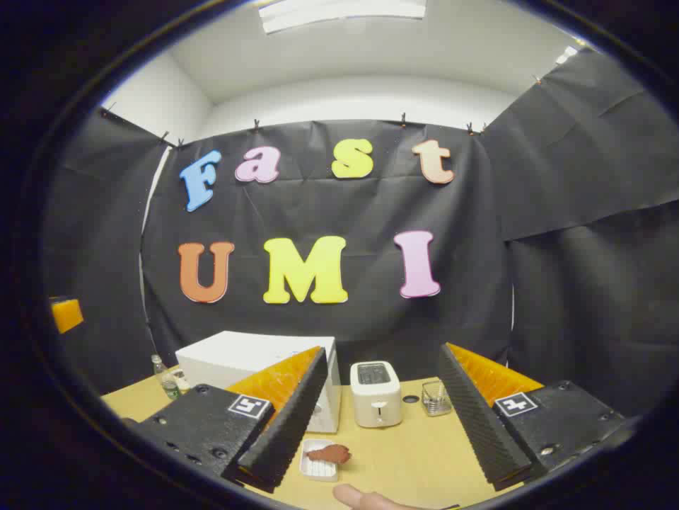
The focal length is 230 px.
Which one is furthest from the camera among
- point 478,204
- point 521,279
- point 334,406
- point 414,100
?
point 414,100

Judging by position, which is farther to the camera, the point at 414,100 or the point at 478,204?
the point at 414,100

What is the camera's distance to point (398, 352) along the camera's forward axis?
2.797ft

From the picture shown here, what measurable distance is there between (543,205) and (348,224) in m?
0.829

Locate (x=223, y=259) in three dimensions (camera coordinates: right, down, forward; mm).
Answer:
(-530, 20, 939)

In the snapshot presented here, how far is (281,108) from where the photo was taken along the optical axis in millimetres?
1261

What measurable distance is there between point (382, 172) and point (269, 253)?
0.666m

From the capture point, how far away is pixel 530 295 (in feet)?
2.228

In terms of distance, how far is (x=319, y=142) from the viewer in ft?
3.423

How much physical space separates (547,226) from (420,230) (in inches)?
21.68

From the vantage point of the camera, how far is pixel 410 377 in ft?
2.710

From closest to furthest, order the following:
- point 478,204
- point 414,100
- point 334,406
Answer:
point 334,406
point 478,204
point 414,100

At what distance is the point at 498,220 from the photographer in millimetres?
897

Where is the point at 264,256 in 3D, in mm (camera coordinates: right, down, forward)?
(-334, 8, 965)

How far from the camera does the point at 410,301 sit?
34.74 inches

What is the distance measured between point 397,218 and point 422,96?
4.241 ft

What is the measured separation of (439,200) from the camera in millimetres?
945

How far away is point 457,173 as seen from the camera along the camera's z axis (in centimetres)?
95.8

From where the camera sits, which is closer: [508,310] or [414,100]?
[508,310]

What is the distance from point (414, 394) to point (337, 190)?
1012 mm

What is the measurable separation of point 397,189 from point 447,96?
1.297 metres

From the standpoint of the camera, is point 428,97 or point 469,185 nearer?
point 469,185

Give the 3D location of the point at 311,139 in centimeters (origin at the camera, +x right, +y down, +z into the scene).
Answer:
(-16.8, -67.9, 104.8)
